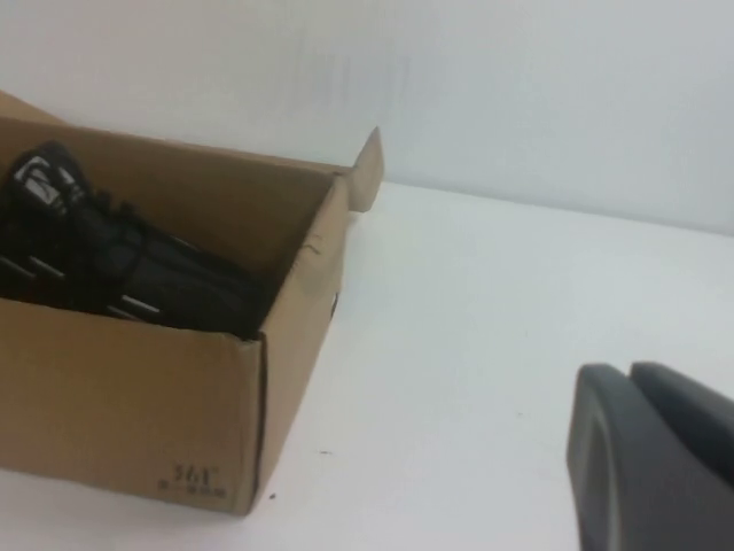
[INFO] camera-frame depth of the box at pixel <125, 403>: 35.1 centimeters
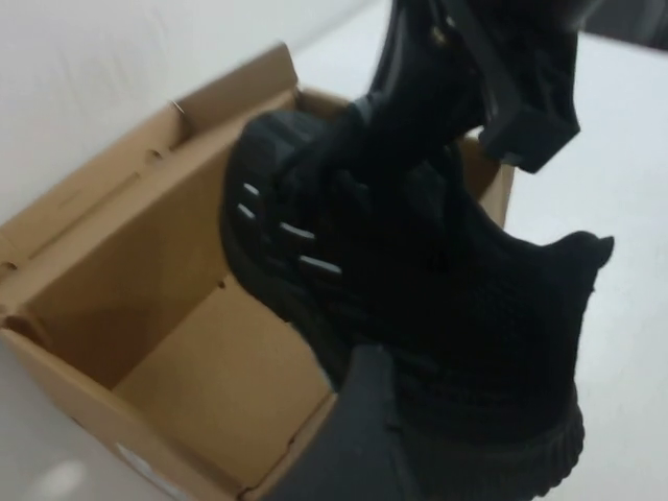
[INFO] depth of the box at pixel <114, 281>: 49.0 centimeters
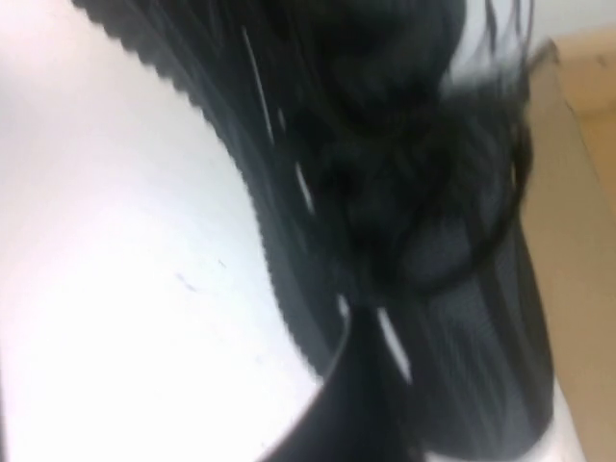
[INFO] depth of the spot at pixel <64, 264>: 40.5 centimeters
